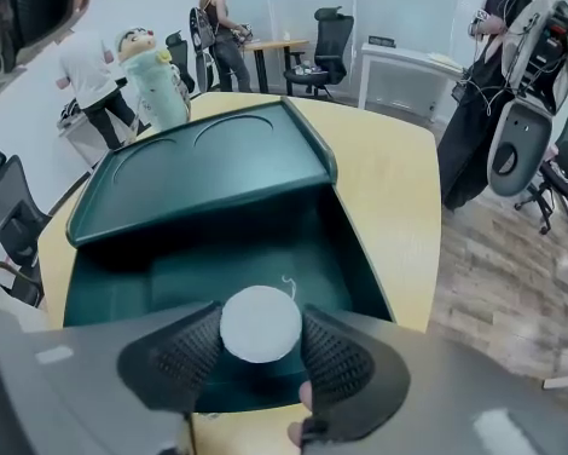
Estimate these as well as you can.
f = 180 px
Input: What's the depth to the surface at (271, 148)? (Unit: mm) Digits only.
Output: 141
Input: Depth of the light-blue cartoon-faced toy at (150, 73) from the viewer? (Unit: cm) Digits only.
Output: 17
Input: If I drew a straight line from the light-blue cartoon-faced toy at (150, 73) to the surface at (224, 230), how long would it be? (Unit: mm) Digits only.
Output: 265
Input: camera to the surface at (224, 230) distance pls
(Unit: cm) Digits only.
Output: 14
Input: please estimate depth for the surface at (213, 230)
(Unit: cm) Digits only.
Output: 14
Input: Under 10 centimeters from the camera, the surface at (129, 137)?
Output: nope
